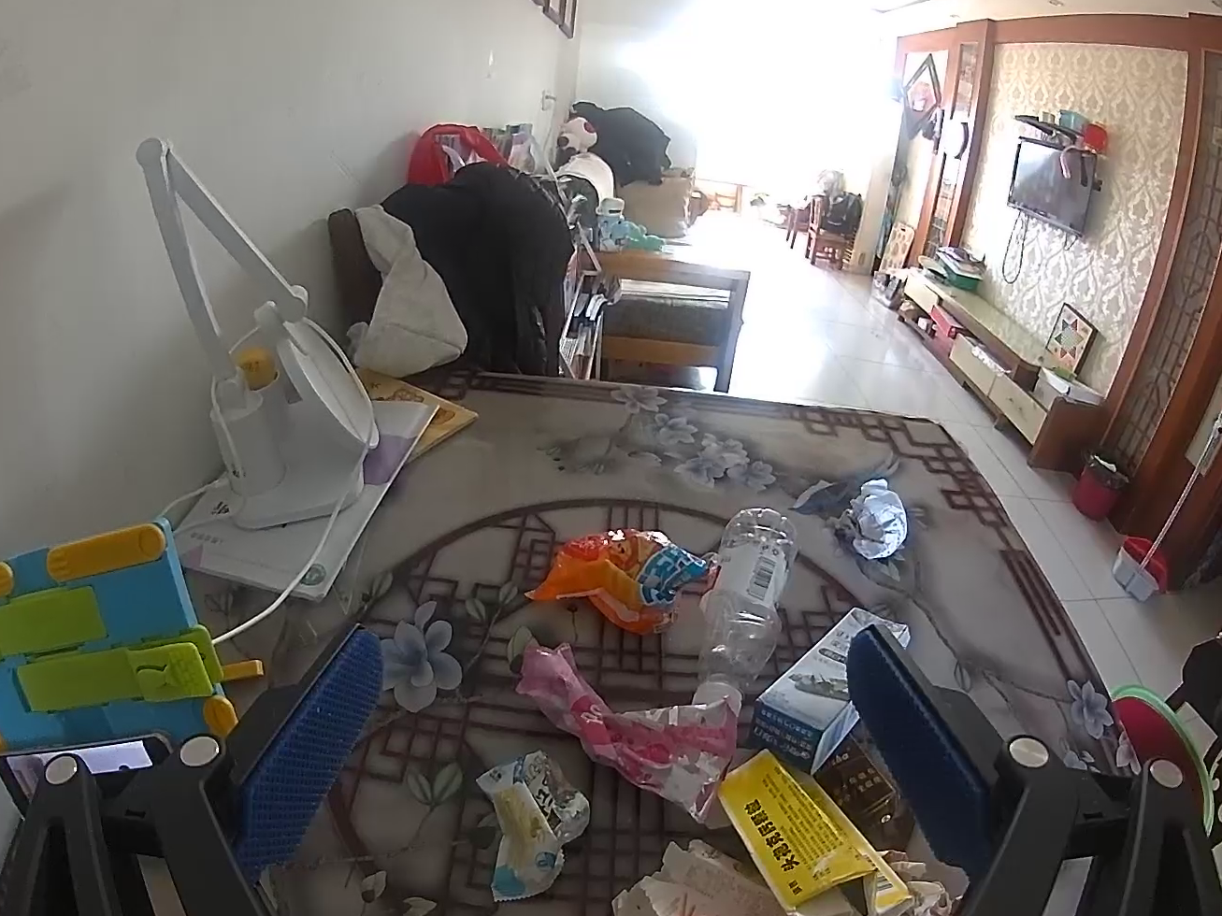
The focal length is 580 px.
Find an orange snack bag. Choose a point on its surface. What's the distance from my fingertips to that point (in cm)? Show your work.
Where the fingertips would meet: pixel (615, 621), depth ≈ 13.1 cm
Orange snack bag: pixel (634, 574), depth ≈ 39.6 cm
Ahead = object depth - fingertip depth = 39.6 - 13.1 = 26.5 cm
Right of the fingertips ≈ 1.2 cm
Down from the fingertips ≈ 3.6 cm
Distance = √(ahead² + right² + down²) = √(26.5² + 1.2² + 3.6²) = 26.8 cm
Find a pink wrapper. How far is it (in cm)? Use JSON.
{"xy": [670, 751], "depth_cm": 29.4}
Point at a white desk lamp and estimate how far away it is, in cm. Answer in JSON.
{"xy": [296, 455], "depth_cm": 48.9}
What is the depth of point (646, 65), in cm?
294.1
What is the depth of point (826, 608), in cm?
44.8
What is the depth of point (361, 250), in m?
0.703
